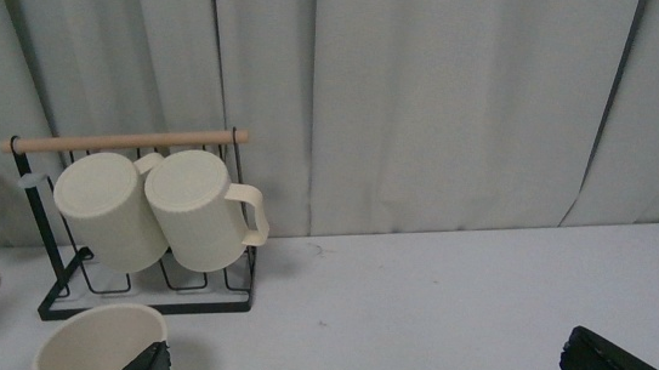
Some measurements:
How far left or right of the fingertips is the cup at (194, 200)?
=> Left 105 mm
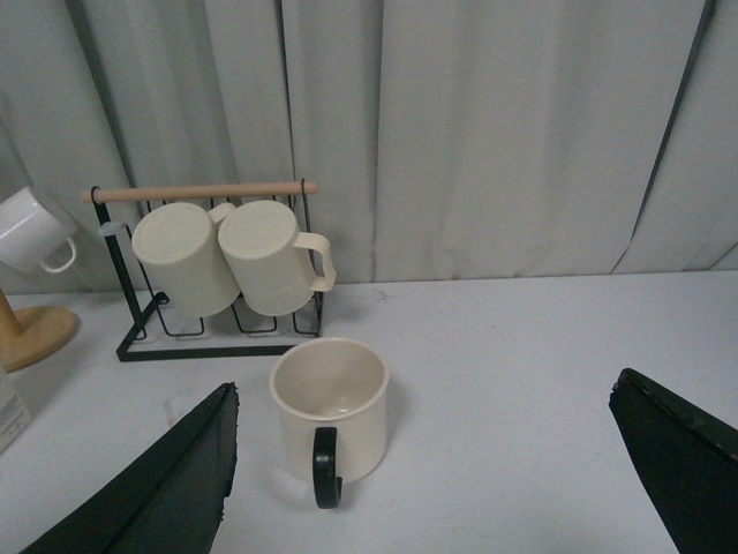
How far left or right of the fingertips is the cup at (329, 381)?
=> Left 46 mm
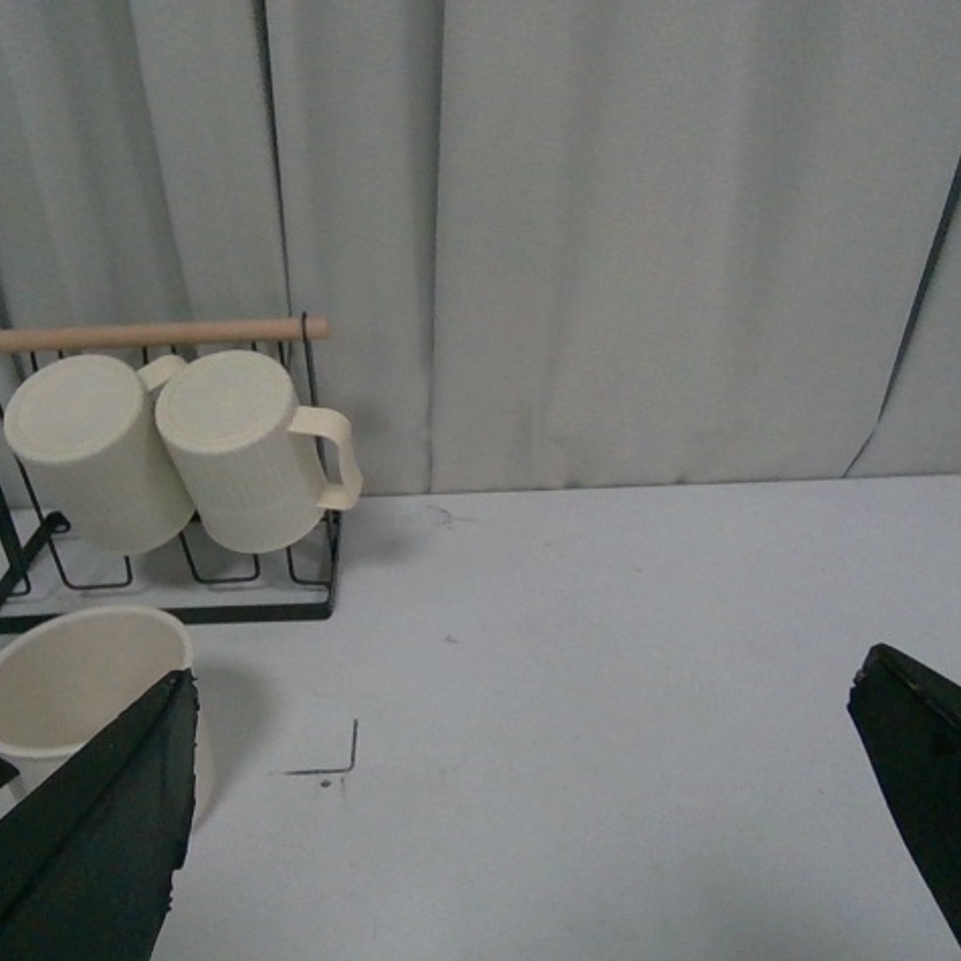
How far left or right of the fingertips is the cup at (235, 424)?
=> Left 108 mm
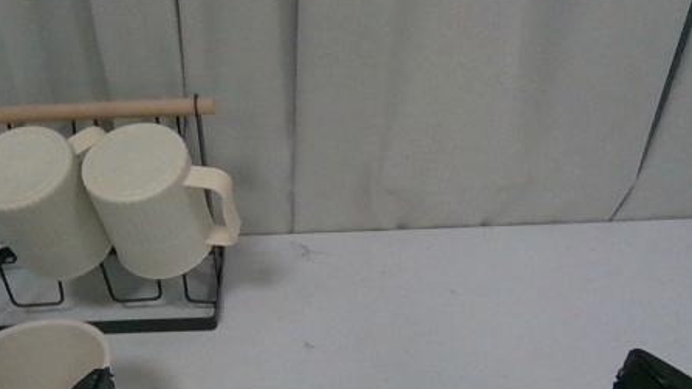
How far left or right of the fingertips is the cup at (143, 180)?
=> Left 108 mm
